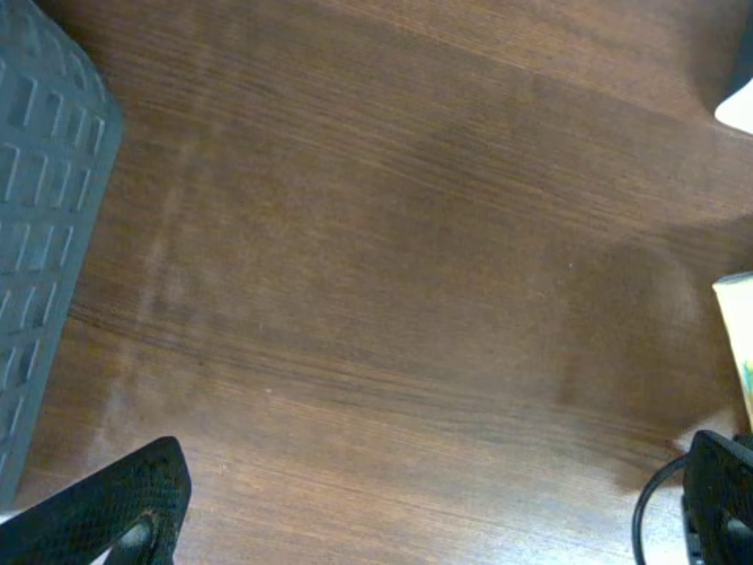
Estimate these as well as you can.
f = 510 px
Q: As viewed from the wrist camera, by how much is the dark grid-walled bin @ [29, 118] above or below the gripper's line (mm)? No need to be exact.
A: Up: 37 mm.
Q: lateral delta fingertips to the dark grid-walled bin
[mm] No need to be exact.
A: Left: 196 mm.
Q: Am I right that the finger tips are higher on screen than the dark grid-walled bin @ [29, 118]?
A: No.
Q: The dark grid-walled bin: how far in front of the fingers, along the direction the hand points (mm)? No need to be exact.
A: 179 mm.
